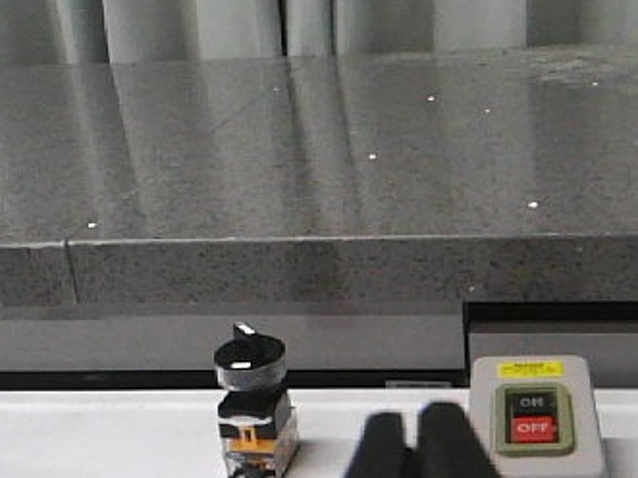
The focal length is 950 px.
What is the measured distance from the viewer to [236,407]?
465 millimetres

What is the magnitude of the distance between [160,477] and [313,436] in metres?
0.08

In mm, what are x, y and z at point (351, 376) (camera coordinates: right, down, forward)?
(20, 82, 565)

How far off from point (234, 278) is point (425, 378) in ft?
0.41

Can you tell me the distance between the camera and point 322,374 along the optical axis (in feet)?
1.87

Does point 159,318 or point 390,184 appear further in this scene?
point 390,184

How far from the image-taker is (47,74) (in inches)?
45.25

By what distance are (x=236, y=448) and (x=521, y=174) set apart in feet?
0.85

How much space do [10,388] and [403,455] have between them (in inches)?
21.78

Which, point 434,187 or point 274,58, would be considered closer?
point 434,187

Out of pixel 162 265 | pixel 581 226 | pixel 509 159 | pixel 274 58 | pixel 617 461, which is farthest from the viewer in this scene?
pixel 274 58

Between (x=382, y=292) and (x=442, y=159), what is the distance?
165 mm

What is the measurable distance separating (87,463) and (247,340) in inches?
4.55

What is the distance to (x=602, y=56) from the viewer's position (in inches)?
39.12

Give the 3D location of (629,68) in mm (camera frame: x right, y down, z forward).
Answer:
(305, -168, 909)

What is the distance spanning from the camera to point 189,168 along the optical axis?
2.268 feet

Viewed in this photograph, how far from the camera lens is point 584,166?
609 mm

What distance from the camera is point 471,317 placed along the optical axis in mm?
538

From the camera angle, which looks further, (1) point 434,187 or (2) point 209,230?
(1) point 434,187

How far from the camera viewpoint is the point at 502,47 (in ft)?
3.65

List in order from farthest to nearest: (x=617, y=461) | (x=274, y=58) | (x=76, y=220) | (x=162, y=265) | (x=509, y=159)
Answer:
(x=274, y=58) > (x=509, y=159) > (x=76, y=220) > (x=162, y=265) > (x=617, y=461)

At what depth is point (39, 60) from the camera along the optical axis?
49.81 inches

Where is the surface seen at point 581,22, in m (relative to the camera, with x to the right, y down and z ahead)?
(0.319, -0.264, 1.131)
